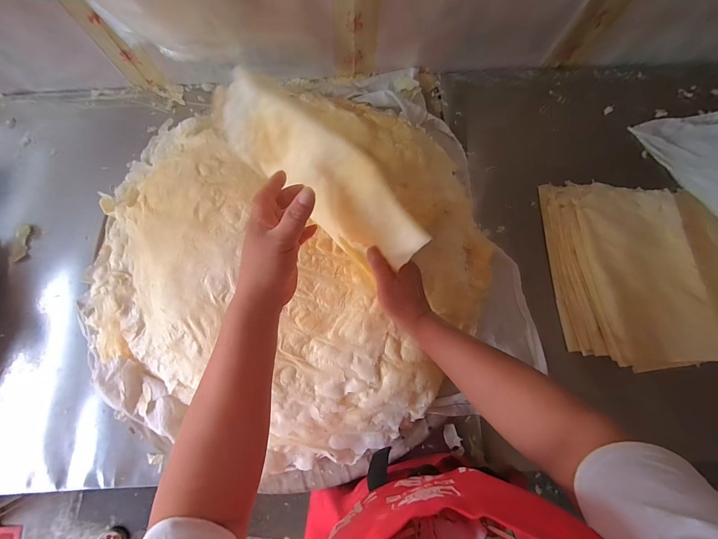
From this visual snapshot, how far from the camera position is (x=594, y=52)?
2.125ft

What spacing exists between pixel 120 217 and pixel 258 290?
0.458 m

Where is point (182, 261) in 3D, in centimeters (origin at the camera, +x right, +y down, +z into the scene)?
(-30.0, -1.3, 52.0)

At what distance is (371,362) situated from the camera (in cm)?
48.2

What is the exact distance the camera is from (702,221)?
1.902ft

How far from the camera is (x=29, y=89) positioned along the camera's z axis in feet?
2.283

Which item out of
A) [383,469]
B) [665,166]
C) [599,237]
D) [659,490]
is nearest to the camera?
[659,490]

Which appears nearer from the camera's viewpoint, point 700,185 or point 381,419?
point 381,419

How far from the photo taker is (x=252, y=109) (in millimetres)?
375

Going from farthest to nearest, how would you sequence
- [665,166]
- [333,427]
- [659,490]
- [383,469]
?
1. [665,166]
2. [333,427]
3. [383,469]
4. [659,490]

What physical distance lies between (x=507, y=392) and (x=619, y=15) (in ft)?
2.404

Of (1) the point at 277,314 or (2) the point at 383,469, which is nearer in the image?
(1) the point at 277,314

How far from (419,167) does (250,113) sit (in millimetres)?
307

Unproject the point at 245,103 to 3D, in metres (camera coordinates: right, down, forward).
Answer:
(-0.138, -0.201, 0.372)

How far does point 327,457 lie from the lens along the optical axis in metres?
0.512

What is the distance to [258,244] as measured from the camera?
30.4 cm

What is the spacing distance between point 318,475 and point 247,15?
795 mm

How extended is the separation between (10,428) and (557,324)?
3.420 feet

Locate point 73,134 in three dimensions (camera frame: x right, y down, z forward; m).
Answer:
(-0.614, -0.290, 0.657)

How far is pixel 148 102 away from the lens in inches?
26.38

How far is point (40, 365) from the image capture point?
1.971ft

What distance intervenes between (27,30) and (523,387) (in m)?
0.993

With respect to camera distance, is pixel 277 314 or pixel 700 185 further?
pixel 700 185
